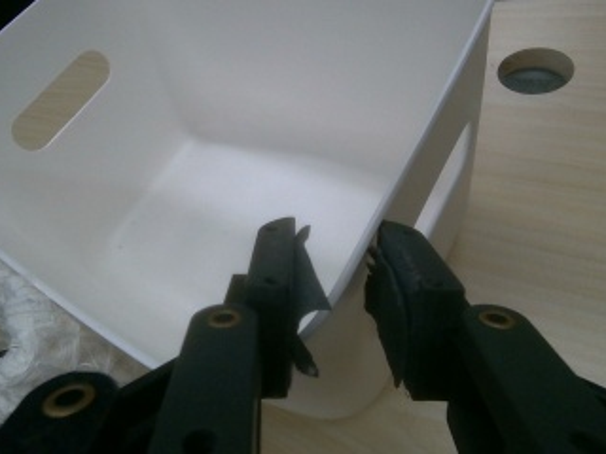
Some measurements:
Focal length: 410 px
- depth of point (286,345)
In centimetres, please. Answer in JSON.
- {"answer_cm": 7.4}
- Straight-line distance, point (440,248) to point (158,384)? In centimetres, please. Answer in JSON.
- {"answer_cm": 17.8}
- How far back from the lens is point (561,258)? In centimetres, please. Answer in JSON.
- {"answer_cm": 22.9}
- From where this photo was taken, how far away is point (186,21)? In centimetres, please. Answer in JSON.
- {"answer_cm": 27.2}
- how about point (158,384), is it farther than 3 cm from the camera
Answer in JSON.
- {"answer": true}
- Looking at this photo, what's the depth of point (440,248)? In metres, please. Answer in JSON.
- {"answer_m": 0.215}
